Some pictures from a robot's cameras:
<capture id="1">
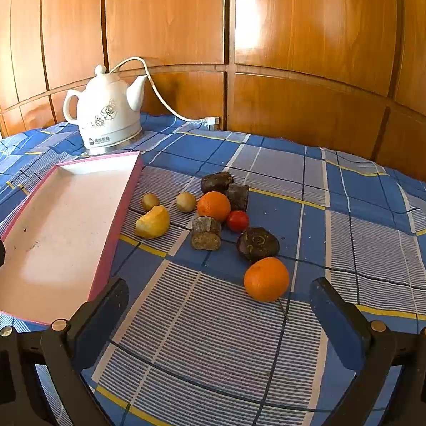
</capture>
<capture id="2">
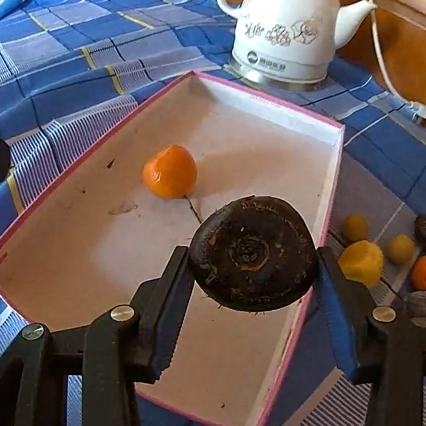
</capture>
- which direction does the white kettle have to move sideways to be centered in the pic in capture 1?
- right
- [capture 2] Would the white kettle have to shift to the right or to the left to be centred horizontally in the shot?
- left
